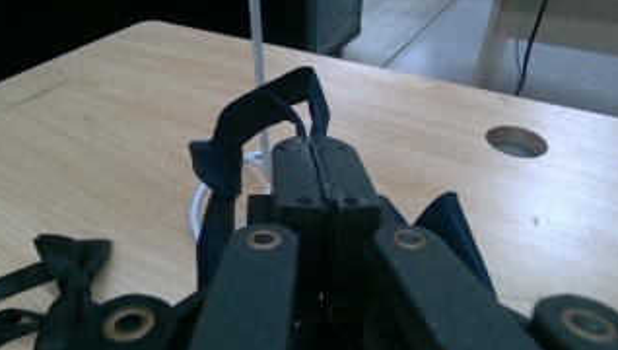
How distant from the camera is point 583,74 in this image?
1892mm

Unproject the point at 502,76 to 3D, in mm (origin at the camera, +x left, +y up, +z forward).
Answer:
(-807, 414, 1808)

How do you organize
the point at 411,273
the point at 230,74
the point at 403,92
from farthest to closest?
the point at 230,74
the point at 403,92
the point at 411,273

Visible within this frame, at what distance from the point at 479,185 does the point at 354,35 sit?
186.7 cm

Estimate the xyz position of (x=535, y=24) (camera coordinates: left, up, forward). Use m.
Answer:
(-0.679, 0.455, 1.294)

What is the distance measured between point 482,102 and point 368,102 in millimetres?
114

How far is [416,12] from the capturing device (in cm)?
247.1

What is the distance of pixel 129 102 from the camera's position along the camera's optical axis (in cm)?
43.9

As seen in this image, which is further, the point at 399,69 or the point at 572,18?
the point at 399,69

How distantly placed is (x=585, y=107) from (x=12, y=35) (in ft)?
6.35

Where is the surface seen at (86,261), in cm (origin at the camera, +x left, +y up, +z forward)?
(14.0, -5.5, 25.9)

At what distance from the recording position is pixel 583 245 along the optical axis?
29.2cm

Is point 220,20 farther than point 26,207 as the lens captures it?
Yes

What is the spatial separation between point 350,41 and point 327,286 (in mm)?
2195

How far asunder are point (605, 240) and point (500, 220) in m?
0.06

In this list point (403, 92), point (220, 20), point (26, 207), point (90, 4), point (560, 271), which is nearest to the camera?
point (560, 271)

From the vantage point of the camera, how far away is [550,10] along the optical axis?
4.147ft

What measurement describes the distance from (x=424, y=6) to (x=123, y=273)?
264.7 centimetres

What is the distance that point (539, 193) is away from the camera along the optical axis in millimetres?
331

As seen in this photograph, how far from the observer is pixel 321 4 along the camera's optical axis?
1592 mm

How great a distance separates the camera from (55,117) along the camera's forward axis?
0.41 m

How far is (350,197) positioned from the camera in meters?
0.08

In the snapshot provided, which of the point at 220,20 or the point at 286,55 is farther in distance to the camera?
the point at 220,20
